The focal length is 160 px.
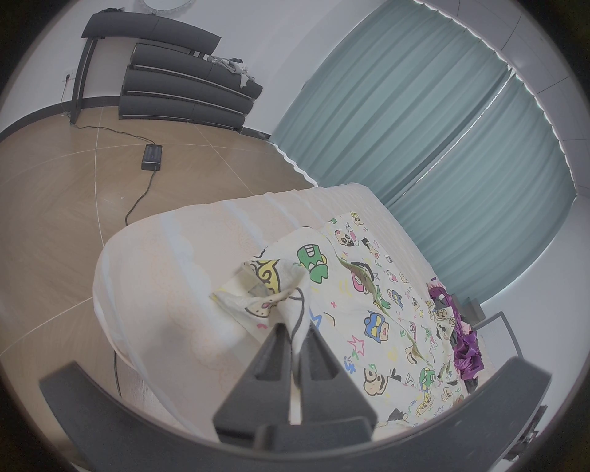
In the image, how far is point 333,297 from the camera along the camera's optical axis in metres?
0.170

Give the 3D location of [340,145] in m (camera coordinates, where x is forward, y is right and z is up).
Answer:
(1.545, 0.494, 0.972)

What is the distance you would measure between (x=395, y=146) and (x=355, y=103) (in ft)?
2.009

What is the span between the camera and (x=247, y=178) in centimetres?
105.5

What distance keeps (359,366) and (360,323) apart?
49mm

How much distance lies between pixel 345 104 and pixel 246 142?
3.694 feet

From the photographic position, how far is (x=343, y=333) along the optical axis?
13.8 centimetres

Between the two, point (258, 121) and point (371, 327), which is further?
point (258, 121)

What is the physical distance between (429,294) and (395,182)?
1.234 m

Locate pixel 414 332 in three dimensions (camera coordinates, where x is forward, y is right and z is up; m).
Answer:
(0.219, 0.218, -0.175)

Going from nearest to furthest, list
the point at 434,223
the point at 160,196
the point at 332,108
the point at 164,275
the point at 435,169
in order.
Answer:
the point at 164,275, the point at 160,196, the point at 435,169, the point at 434,223, the point at 332,108

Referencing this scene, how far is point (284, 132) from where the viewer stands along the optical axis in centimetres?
176.9

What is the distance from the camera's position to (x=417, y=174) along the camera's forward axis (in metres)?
1.224

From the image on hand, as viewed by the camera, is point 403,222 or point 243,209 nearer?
point 243,209

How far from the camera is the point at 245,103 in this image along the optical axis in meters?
1.274

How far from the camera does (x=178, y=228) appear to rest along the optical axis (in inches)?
4.72

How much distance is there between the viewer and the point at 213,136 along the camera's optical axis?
1.141m

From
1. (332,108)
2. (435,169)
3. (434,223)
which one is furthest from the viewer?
(332,108)

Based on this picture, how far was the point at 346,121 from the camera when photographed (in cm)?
141.5

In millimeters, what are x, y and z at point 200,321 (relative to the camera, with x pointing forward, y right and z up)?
(86, -61, -55)

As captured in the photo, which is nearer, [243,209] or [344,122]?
[243,209]

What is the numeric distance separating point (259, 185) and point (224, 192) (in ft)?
1.058

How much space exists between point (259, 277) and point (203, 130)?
5.223ft
